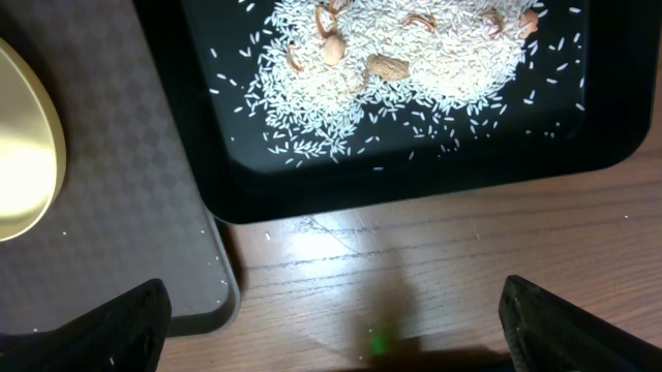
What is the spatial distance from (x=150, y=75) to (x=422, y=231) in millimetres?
233

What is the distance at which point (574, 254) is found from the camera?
0.26 meters

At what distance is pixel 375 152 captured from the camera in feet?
0.80

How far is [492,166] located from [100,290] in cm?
35.1

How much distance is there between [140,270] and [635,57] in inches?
15.16

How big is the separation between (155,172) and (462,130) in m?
0.23

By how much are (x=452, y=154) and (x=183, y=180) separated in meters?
0.20

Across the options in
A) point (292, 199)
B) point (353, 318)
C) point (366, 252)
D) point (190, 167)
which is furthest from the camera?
point (353, 318)

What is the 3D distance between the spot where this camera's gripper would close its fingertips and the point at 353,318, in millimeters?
223

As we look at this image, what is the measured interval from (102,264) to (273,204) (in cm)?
17.9

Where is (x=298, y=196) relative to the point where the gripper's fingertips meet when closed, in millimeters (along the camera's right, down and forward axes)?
(-21, -26, 152)

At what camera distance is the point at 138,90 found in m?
0.24

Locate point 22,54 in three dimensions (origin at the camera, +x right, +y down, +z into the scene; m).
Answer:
(-0.219, -0.093, 0.239)

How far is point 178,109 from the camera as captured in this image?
219 millimetres

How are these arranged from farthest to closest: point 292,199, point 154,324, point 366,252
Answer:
point 366,252 → point 292,199 → point 154,324

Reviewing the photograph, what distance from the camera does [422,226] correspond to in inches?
10.39

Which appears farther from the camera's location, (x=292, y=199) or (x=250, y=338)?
(x=250, y=338)

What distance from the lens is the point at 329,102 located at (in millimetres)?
232

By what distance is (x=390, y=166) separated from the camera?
9.68 inches

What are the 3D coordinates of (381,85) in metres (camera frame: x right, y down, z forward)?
(0.036, -0.067, 0.226)

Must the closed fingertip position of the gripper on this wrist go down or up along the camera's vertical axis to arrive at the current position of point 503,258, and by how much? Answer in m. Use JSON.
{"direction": "down", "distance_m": 0.025}

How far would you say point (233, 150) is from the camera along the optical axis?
25.2 centimetres

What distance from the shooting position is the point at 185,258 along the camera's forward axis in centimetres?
28.8

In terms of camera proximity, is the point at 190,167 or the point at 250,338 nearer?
the point at 190,167

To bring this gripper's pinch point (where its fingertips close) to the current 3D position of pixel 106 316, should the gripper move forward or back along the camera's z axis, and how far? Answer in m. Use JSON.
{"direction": "back", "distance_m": 0.024}

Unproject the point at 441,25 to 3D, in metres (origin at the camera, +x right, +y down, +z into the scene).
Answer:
(0.071, -0.100, 0.209)

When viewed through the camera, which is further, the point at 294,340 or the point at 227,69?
the point at 294,340
